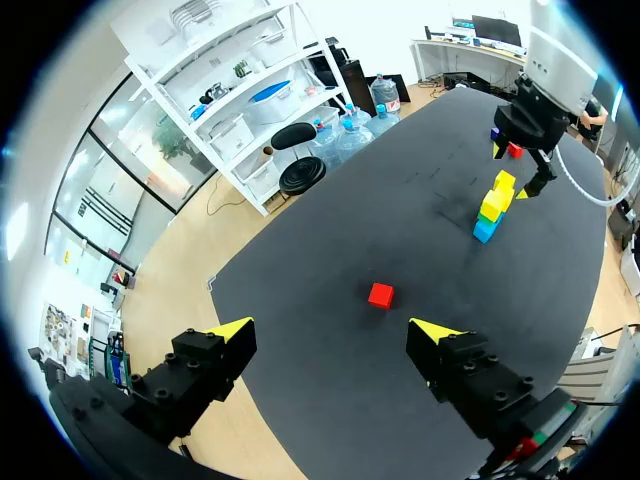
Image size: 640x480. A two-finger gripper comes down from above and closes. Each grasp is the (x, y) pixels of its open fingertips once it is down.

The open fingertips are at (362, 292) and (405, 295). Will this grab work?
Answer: Yes

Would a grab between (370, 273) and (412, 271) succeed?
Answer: No

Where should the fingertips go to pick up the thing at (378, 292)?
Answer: [[367, 295], [398, 302]]

